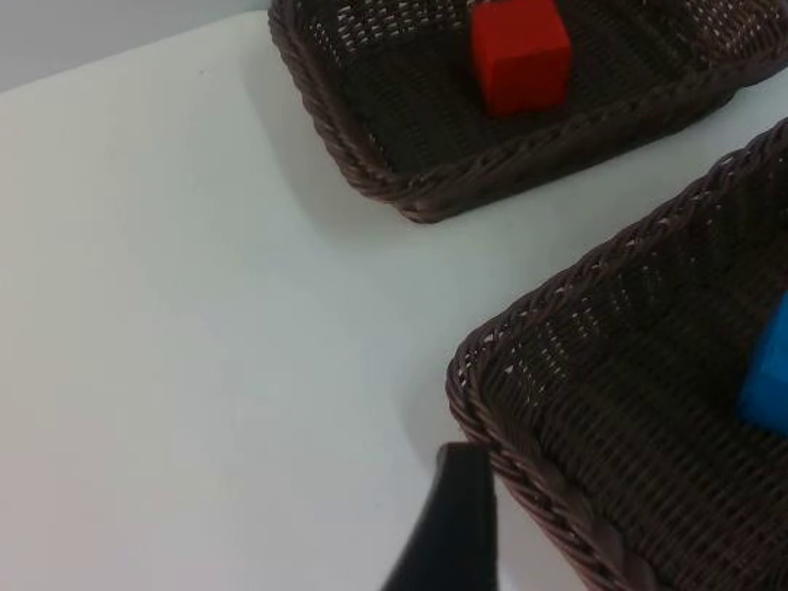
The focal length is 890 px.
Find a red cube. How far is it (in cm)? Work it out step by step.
Position in the image: (521, 47)
Edge pixels: (474, 61), (570, 44)
Apparent size = sqrt((570 - 474)^2 + (61 - 44)^2) = 97 px
Physical size: about 5.8 cm
Distance from the camera = focal length * physical size / apparent size = 890 * 5.8 / 97 = 53.2 cm
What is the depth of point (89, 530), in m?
0.45
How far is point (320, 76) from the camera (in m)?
0.52
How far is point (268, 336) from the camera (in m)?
0.51
